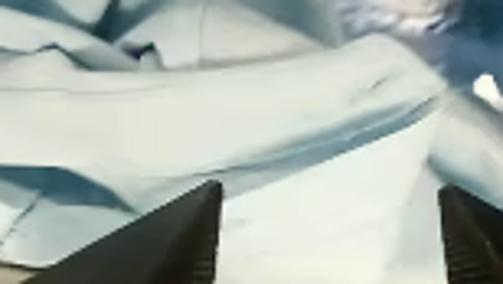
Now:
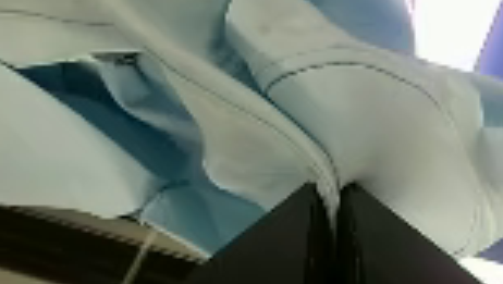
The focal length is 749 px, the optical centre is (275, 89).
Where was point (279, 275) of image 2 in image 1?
on the gripper
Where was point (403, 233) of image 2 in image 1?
on the gripper
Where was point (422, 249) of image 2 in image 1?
on the gripper
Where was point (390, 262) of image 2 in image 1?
on the gripper
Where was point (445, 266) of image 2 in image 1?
on the gripper
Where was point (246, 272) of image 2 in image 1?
on the gripper
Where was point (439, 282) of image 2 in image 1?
on the gripper
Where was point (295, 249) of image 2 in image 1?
on the gripper
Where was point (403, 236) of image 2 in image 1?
on the gripper
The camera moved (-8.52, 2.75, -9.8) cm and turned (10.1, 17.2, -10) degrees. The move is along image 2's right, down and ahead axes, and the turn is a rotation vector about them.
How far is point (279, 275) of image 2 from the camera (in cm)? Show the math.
Match in image 1: it moves with the camera, so can't triangulate
Depth ≈ 12.0 cm
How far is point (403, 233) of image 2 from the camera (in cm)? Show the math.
Match in image 1: it moves with the camera, so can't triangulate
Depth ≈ 13.8 cm
